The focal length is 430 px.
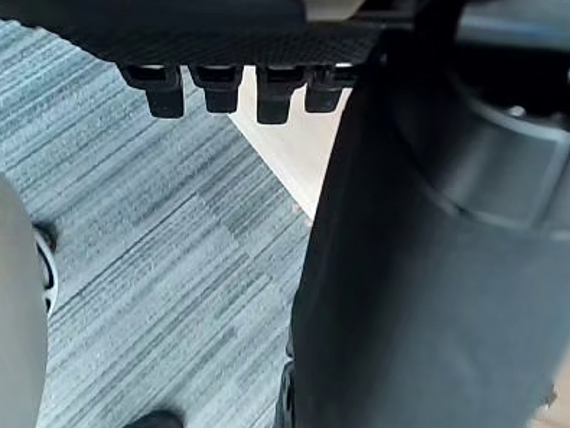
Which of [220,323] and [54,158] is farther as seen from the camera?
[220,323]

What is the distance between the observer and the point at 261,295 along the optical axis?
66.7cm

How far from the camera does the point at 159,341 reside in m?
0.60

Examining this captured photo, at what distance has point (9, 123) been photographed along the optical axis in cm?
52.3

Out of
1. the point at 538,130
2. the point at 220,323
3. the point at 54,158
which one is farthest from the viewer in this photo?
the point at 220,323

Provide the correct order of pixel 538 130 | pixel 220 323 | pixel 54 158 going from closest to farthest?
pixel 538 130
pixel 54 158
pixel 220 323

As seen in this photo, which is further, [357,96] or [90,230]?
[90,230]

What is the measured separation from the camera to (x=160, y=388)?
59.9cm

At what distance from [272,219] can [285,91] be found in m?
0.55

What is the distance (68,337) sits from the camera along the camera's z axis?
54.9 cm

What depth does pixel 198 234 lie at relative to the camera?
62.8 cm

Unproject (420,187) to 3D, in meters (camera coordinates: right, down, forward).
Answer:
(0.014, -0.003, 0.046)

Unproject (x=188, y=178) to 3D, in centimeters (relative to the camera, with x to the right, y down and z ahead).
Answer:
(-14.3, -5.3, 62.3)

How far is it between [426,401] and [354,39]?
51 mm

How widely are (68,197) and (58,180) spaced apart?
1.04 inches

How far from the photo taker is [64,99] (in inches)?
21.72

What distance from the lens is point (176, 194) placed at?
615 mm

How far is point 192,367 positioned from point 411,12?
0.63 m

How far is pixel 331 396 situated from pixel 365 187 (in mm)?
30

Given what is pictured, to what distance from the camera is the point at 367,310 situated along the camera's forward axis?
54mm

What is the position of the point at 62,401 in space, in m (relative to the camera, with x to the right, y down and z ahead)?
(-0.285, 0.239, 0.545)

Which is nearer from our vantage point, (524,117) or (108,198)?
(524,117)

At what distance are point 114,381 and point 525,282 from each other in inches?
24.47
